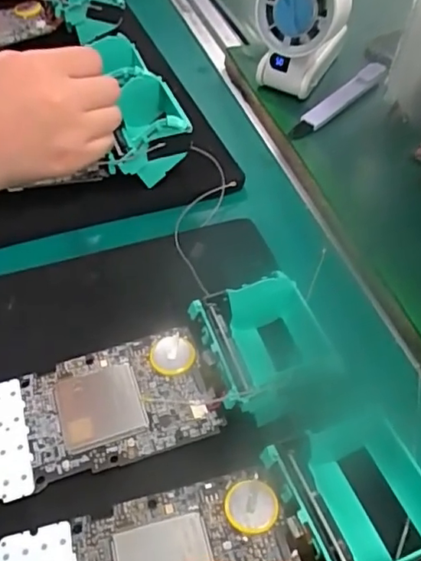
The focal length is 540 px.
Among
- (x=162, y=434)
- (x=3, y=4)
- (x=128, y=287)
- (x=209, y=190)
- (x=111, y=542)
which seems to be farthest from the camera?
(x=3, y=4)

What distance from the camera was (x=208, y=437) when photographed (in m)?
0.261

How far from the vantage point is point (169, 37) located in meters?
0.601

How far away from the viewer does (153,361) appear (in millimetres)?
288

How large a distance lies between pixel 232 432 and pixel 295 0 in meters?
0.331

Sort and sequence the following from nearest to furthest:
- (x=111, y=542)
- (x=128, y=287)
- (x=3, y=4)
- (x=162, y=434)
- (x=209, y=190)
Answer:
(x=111, y=542) < (x=162, y=434) < (x=128, y=287) < (x=209, y=190) < (x=3, y=4)

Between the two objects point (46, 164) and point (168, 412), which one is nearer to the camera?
point (168, 412)

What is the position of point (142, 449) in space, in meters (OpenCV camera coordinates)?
(-0.033, 0.082, 0.257)

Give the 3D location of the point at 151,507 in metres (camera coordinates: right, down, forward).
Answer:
(-0.027, 0.105, 0.244)

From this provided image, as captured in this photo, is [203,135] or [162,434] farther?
[203,135]

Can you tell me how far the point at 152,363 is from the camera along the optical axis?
0.288 m

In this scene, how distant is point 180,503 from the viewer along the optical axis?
0.802ft

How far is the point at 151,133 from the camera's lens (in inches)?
14.60

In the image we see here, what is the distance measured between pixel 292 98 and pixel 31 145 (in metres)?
0.234

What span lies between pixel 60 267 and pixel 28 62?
125mm

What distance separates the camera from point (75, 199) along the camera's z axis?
0.385 metres

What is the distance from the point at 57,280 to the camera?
341mm

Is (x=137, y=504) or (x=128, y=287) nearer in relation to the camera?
(x=137, y=504)

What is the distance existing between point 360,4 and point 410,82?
46.7 centimetres

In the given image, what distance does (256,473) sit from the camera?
9.94 inches

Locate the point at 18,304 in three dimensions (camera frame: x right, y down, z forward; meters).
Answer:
(-0.116, 0.015, 0.325)

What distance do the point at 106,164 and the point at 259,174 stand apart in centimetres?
12.0

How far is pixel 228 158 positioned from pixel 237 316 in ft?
0.554
